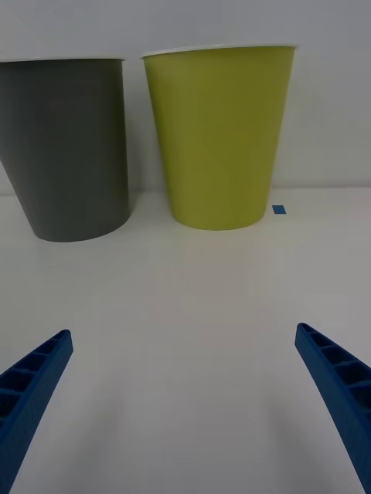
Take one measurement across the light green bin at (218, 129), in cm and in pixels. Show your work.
Real size ≈ 22.6 cm
Edge pixels: (218, 48), (226, 228)
Size in pixels = √((226 - 218)² + (228 - 48)²) = 180 px
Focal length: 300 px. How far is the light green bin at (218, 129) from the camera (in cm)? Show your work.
Distance from the camera = focal length × real size / size in pixels = 300 × 22.6 / 180 = 37.7 cm
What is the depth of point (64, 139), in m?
0.366
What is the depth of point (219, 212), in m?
0.434
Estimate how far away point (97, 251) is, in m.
0.415
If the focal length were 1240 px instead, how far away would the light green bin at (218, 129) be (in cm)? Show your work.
Distance from the camera = focal length × real size / size in pixels = 1240 × 22.6 / 180 = 155.7 cm
